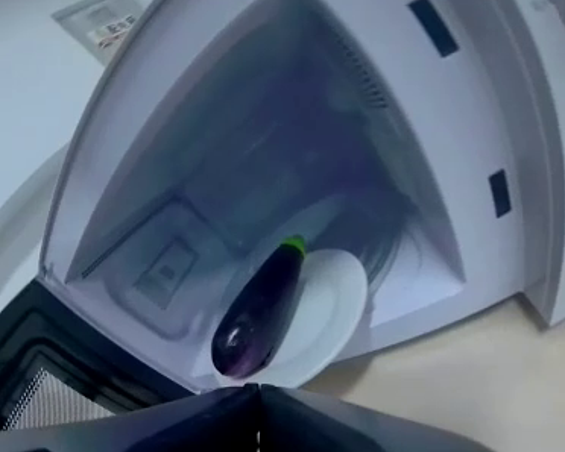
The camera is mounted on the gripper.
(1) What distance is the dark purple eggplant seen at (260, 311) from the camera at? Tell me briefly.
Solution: Roughly 15.9 cm from the viewpoint.
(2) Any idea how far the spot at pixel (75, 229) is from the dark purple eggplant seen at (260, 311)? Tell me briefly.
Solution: roughly 15.0 cm
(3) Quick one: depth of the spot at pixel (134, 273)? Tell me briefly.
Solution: Maybe 25.4 cm.
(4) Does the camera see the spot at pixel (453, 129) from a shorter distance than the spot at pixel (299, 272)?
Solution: yes
